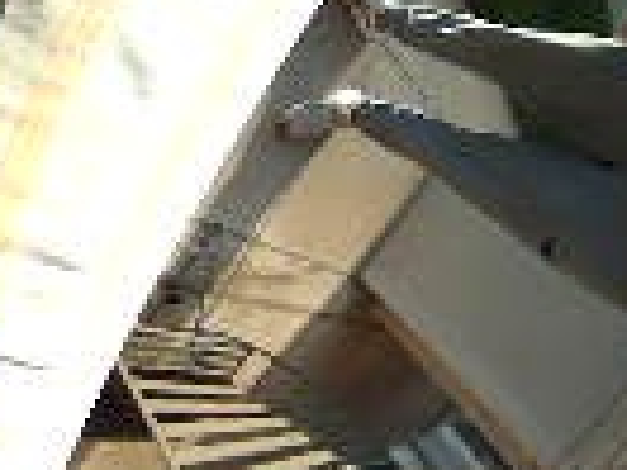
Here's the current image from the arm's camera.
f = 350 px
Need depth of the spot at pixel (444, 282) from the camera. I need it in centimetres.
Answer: 145.5 cm
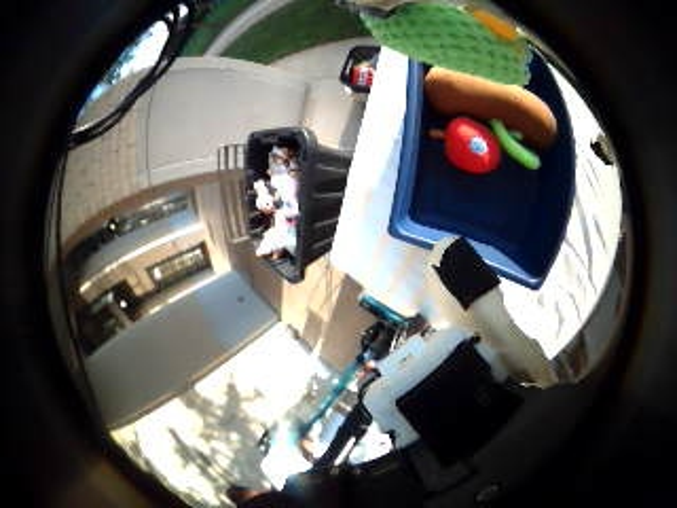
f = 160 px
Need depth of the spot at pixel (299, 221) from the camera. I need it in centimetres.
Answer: 46.4 cm
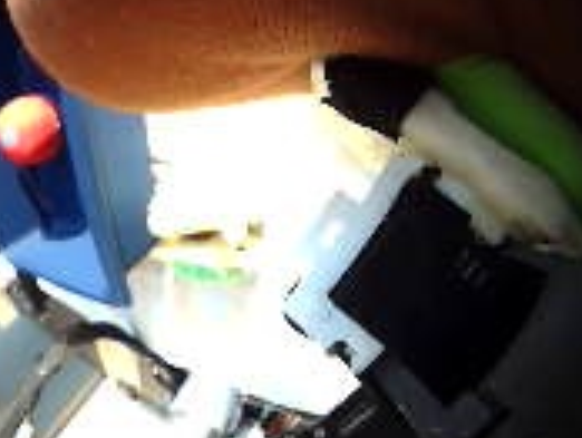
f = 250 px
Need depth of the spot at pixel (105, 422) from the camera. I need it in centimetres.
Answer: 185.1 cm
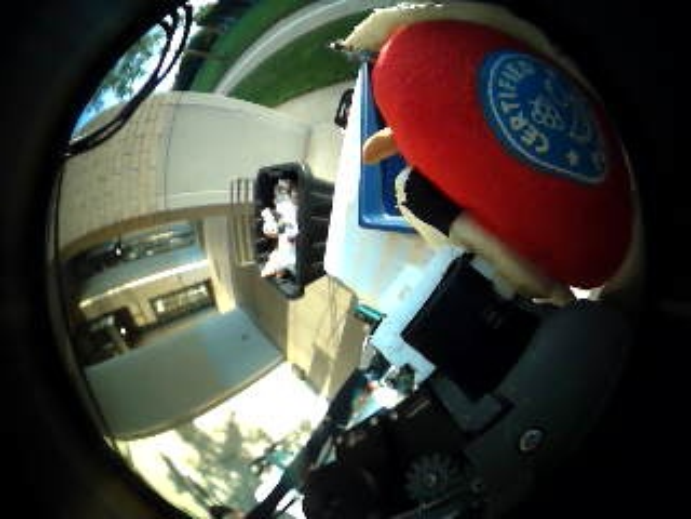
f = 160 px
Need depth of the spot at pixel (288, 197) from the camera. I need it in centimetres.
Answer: 61.8 cm
